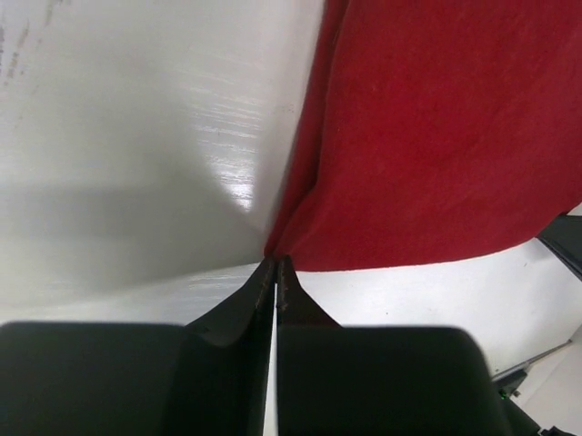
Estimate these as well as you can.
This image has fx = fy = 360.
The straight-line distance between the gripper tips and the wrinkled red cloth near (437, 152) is 3 in.
